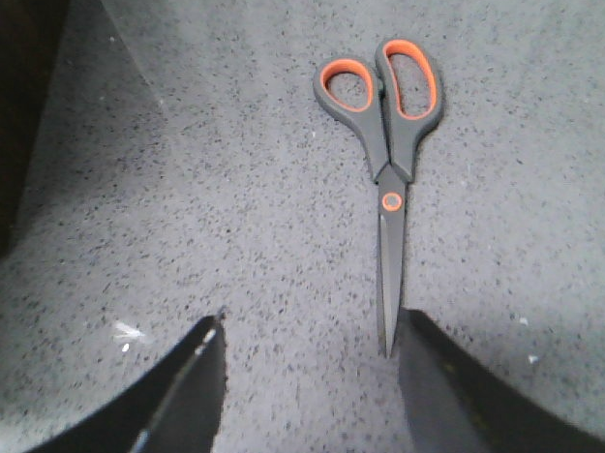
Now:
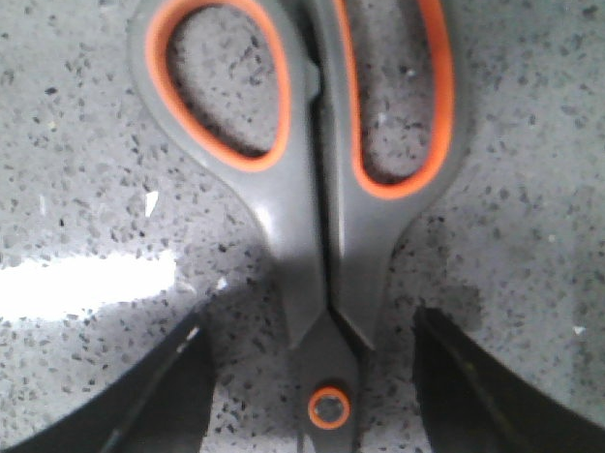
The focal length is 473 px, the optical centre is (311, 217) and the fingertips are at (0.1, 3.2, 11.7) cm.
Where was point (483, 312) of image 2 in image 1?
[464, 176]
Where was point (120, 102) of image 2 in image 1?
[305, 102]
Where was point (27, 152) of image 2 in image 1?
[268, 118]
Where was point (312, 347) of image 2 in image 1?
[383, 176]
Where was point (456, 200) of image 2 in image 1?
[444, 132]
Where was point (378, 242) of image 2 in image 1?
[409, 136]
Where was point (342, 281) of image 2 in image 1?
[395, 149]
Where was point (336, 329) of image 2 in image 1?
[393, 170]
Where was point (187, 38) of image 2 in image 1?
[332, 82]
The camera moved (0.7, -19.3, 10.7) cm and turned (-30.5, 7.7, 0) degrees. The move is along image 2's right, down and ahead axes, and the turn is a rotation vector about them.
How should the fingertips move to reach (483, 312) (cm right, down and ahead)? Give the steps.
Match in image 1: (464, 176)
Lens distortion: small
Corrected for the turn = (464, 176) rotated by (30.5, -7.7, 0) degrees = (420, -112)
Parallax in y = -112 − 312 = -424 px
Pixels from centre = -112 − 217 = -329 px
Depth = (focal length × move down − pixels from centre × move ahead) / parallax = (473 × (-19.3) − (-329) × 10.7) / (-424) = (-9128.9 − (-3520.3)) / (-424) = -5608.6 / (-424) = 13.2 cm
Right of the camera = (x − centre x) × depth / focal length = (483 − 311) × 13.2 / 473 = 4.8 cm
Down from the camera = (y − centre y) × depth / focal length = (312 − 217) × 13.2 / 473 = 2.7 cm
Offset = (right, down, depth) − fingertips = (4.8, 2.7, 13.2) − (0.1, 3.2, 11.7) = (4.7, -0.5, 1.5) cm
Between the fingers? no
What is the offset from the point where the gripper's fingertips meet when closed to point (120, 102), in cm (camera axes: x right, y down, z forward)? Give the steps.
Match in image 1: (305, 102)
Lens distortion: small
Corrected for the turn = (305, 102) rotated by (30.5, -7.7, 0) degrees = (225, -247)
Parallax in y = -247 − 102 = -349 px
Pixels from centre = -247 − 217 = -464 px
Depth = (focal length × move down − pixels from centre × move ahead) / parallax = (473 × (-19.3) − (-464) × 10.7) / (-349) = (-9128.9 − (-4964.8)) / (-349) = -4164.1 / (-349) = 11.9 cm
Right of the camera = (x − centre x) × depth / focal length = (120 − 311) × 11.9 / 473 = -4.8 cm
Down from the camera = (y − centre y) × depth / focal length = (102 − 217) × 11.9 / 473 = -2.9 cm
Offset = (right, down, depth) − fingertips = (-4.8, -2.9, 11.9) − (0.1, 3.2, 11.7) = (-4.9, -6.1, 0.2) cm
Between the fingers? no
